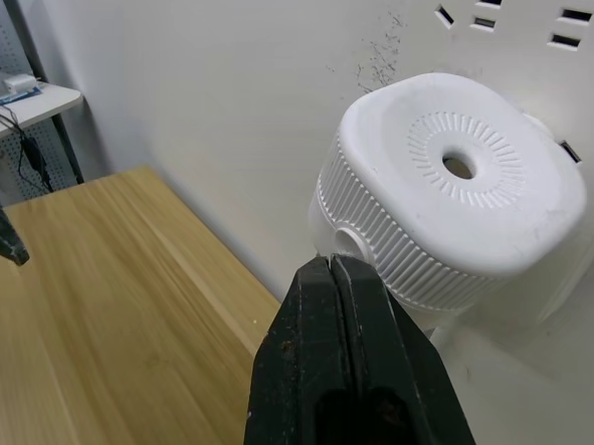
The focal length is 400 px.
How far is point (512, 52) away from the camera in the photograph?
0.402ft

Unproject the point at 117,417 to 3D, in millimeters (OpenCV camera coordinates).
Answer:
(-137, 149, 294)

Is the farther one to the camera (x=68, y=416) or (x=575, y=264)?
(x=68, y=416)

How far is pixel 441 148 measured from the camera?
99 millimetres

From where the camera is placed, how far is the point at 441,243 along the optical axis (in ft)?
0.27

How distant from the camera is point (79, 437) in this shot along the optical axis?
0.28 metres

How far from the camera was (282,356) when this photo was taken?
6.3 centimetres

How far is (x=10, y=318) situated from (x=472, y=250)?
416 millimetres

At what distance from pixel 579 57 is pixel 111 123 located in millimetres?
794

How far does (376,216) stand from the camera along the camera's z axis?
0.290ft

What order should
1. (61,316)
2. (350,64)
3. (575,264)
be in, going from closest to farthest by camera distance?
(575,264)
(350,64)
(61,316)

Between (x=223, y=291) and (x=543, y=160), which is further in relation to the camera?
(x=223, y=291)

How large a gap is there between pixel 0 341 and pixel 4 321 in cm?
2.2

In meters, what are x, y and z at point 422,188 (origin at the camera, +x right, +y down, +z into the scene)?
(0.028, -0.008, 0.089)

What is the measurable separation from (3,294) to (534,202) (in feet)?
1.49

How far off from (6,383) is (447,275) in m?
0.37

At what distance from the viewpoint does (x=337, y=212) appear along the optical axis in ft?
0.32

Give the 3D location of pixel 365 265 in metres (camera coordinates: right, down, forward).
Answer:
(0.014, 0.009, 0.080)

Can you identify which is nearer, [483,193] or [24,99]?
[483,193]

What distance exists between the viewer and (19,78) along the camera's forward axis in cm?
85.8

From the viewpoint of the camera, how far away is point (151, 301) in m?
0.38

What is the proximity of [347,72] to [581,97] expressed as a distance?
13.1cm

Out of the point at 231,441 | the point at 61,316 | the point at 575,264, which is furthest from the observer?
the point at 61,316
